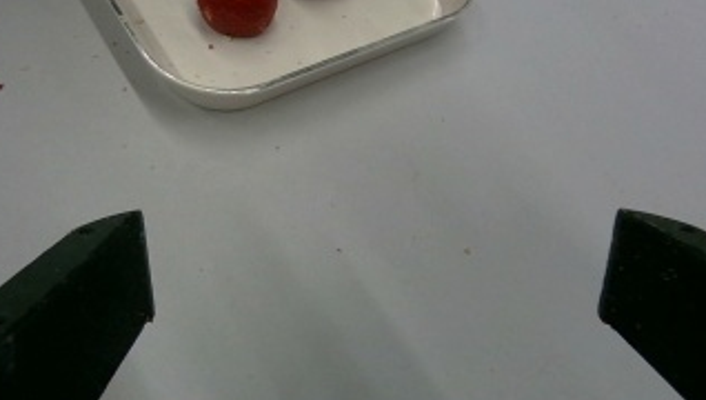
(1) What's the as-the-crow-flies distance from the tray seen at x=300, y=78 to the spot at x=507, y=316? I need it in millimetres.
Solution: Around 108 millimetres
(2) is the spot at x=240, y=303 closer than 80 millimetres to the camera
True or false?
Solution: False
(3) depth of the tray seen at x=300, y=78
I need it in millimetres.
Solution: Around 168 millimetres
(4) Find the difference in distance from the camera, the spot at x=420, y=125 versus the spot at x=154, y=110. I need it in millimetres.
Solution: Around 28 millimetres
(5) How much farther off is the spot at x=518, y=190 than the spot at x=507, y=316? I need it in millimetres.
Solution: Around 26 millimetres
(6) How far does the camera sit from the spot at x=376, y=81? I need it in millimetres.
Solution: Around 199 millimetres
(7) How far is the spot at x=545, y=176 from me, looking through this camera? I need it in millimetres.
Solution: Around 198 millimetres
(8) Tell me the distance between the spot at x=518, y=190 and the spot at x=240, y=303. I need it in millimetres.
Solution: Around 115 millimetres
